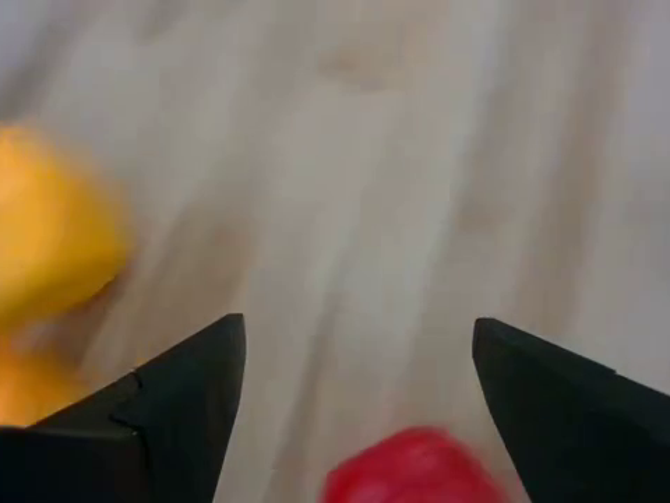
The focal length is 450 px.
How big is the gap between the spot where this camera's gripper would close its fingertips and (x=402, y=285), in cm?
12.7

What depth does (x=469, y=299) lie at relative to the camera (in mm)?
235

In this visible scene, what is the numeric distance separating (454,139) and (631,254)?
0.373 ft

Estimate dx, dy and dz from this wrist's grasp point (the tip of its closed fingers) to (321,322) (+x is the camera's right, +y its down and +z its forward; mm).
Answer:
(-13, 15, 117)

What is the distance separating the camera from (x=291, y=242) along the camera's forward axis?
0.763 feet

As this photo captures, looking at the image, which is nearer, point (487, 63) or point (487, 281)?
point (487, 281)

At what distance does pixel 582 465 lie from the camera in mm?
70

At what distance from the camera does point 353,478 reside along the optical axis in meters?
0.170

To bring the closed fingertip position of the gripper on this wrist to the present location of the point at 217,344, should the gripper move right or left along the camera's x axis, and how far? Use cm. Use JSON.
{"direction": "left", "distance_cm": 2.9}

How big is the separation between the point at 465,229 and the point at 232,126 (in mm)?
136

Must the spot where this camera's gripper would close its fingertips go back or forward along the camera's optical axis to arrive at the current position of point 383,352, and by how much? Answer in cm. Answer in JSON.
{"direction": "forward", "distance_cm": 11.8}

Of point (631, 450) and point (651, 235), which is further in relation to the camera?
point (651, 235)

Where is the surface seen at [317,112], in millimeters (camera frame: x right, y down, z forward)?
(-10, -75, 246)

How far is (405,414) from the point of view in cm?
22.3

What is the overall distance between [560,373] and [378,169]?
0.180 metres

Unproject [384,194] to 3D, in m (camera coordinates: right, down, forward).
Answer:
(0.026, -0.030, 0.241)

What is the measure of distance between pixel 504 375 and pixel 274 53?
217 mm

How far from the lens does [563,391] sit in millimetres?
74

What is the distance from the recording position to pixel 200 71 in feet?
0.800

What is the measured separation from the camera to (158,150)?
0.234m

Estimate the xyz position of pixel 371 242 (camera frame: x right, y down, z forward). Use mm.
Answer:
(19, -5, 236)

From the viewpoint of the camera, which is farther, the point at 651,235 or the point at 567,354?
the point at 651,235

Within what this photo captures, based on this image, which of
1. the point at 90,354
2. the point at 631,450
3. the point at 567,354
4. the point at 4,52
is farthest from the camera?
the point at 4,52

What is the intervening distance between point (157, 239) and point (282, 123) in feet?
0.295

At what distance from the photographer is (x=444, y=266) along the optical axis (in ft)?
0.779

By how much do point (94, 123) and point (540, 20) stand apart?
0.849 ft

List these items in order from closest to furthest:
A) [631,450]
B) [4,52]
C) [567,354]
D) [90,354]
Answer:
[631,450] → [567,354] → [90,354] → [4,52]
